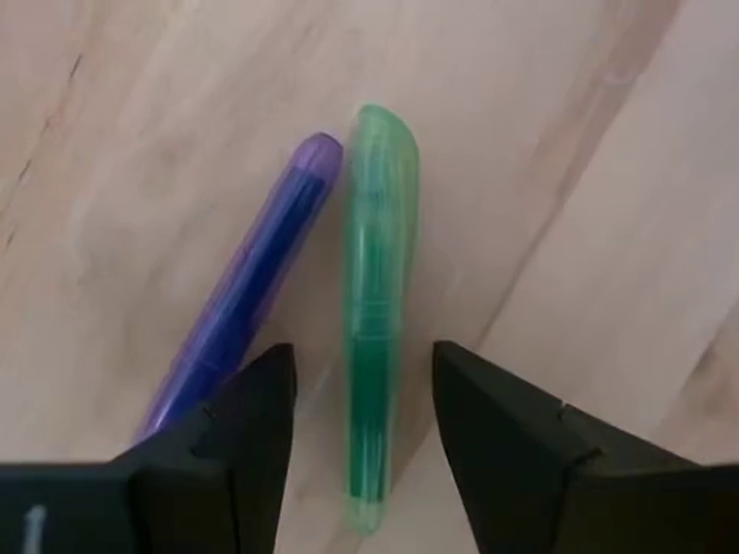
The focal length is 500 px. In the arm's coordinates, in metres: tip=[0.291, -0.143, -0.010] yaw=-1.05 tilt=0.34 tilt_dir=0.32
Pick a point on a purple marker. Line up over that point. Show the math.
Purple marker: pixel (219, 339)
Going straight down, the gripper lands at: (367, 368)
Error right in the image ~ -0.031 m
Error up in the image ~ 0.008 m
Image right, in the arm's axes = (cos(yaw), sin(yaw)) = (cos(-1.05), sin(-1.05)) = (0.498, -0.867)
Image up, in the arm's axes = (-sin(yaw), cos(yaw)) = (0.867, 0.498)
Move = error right * image right + error up * image up = -0.031 * (0.498, -0.867) + 0.008 * (0.867, 0.498) = (-0.009, 0.031) m
New position = tip + move = (0.291, -0.143) + (-0.009, 0.031) = (0.282, -0.112) m
Distance to move = sqrt((-0.009)**2 + 0.031**2) = 0.032 m
Lined up before moving (within 0.02 m)? 0.032 >= 0.02, so no
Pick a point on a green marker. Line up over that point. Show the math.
Green marker: pixel (384, 153)
Going straight down, the gripper lands at: (367, 368)
Error right in the image ~ 0.001 m
Error up in the image ~ 0.043 m
Image right, in the arm's axes = (cos(yaw), sin(yaw)) = (cos(-1.05), sin(-1.05)) = (0.498, -0.867)
Image up, in the arm's axes = (-sin(yaw), cos(yaw)) = (0.867, 0.498)
Move = error right * image right + error up * image up = 0.001 * (0.498, -0.867) + 0.043 * (0.867, 0.498) = (0.038, 0.021) m
New position = tip + move = (0.291, -0.143) + (0.038, 0.021) = (0.329, -0.122) m
Distance to move = sqrt(0.038**2 + 0.021**2) = 0.043 m
Lined up before moving (within 0.02 m)? 0.043 >= 0.02, so no
